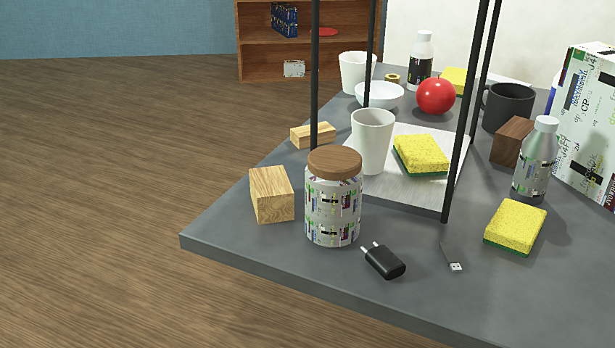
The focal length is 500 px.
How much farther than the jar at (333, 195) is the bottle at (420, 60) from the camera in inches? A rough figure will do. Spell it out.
eighteen inches
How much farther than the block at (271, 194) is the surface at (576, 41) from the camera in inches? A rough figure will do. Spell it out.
nineteen inches
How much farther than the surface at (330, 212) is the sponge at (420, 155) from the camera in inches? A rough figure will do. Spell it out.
seven inches
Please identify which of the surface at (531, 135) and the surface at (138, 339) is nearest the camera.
the surface at (531, 135)
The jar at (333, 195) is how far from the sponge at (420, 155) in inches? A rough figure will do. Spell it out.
ten inches
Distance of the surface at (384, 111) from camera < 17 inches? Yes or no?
no
